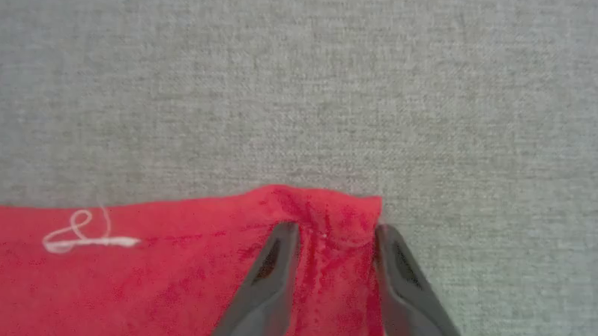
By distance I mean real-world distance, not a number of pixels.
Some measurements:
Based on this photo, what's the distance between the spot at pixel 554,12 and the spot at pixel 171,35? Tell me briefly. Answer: ~11.5 centimetres
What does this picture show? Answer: A close view of a piece of red cloth on a grey woven-looking surface, with two dark gripper fingers at its edge.
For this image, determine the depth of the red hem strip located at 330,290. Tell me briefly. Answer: 10.0 centimetres, roughly.
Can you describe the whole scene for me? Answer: A red piece of cloth lies across the lower left of a plain grey surface with a woven look. Two dark grey gripper fingers reach in from the bottom, around the right-hand end of the cloth. A thin white looped line, like a cord or stitched mark, sits on the red cloth at the left.
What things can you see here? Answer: Red cloth, a thin white looped line on it, two grey gripper fingers and a grey woven-looking surface.
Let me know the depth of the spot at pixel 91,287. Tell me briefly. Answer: Somewhere near 10.6 centimetres.
